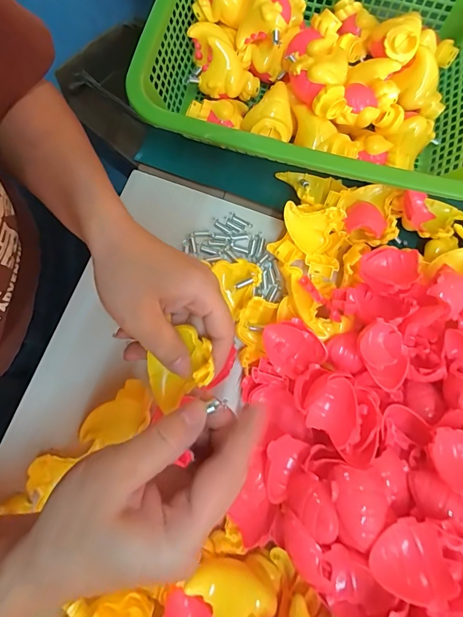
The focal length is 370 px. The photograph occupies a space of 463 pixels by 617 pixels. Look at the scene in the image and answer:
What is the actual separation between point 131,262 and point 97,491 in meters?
0.119

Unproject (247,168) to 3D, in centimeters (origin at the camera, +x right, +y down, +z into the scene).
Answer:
(1.8, -16.0, 38.1)

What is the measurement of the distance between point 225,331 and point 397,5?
1.359ft

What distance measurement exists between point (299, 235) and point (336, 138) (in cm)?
10.1

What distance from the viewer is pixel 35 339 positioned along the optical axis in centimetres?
38.3

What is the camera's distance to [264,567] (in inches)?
13.53

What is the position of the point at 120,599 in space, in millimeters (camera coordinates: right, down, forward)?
(-81, 192, 332)

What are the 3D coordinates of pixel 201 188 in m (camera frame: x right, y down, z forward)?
(-0.033, -0.137, 0.380)

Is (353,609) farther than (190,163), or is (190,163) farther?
(190,163)

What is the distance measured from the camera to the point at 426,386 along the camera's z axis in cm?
34.0

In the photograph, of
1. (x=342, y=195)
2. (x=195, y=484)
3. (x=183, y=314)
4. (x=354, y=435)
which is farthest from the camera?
(x=342, y=195)

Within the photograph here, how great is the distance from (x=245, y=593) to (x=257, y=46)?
1.543ft

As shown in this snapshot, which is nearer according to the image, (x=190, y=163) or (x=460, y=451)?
(x=460, y=451)

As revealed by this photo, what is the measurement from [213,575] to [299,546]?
6.9 centimetres

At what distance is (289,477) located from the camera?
333 mm

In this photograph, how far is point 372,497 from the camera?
293 millimetres

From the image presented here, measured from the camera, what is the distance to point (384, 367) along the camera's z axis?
1.084 feet

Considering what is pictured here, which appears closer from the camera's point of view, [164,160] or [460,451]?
[460,451]

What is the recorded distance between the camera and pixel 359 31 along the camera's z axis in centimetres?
34.5

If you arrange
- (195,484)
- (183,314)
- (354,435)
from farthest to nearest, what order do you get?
(354,435) → (183,314) → (195,484)

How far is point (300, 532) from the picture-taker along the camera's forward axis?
304 millimetres

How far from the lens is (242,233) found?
373 mm

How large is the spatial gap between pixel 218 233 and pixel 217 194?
4.6cm
